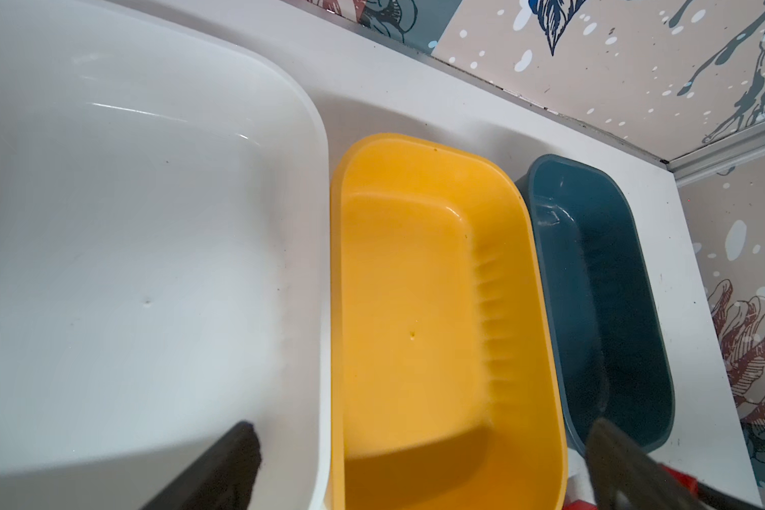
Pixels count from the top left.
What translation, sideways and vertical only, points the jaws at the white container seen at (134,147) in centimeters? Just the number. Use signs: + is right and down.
-16.6, -4.3
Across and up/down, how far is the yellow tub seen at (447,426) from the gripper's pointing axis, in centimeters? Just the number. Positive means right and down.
+2.3, +14.7
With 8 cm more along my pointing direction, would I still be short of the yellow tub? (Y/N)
Y
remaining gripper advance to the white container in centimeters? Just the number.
14.3
